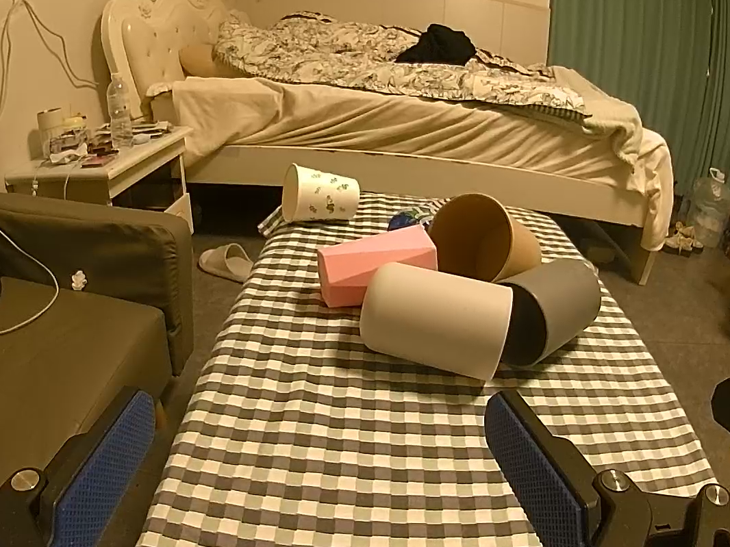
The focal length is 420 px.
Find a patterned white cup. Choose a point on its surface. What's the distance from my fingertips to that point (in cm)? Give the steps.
Where the fingertips would meet: at (317, 384), depth ≈ 13.1 cm
Patterned white cup: at (313, 193), depth ≈ 47.8 cm
Forward = object depth - fingertip depth = 47.8 - 13.1 = 34.7 cm
Right of the fingertips ≈ -0.6 cm
Down from the fingertips ≈ -12.8 cm
Distance = √(forward² + right² + down²) = √(34.7² + (-0.6)² + (-12.8)²) = 37.0 cm
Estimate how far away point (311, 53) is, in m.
1.586
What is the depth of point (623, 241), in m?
1.498
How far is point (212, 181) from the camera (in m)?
1.419
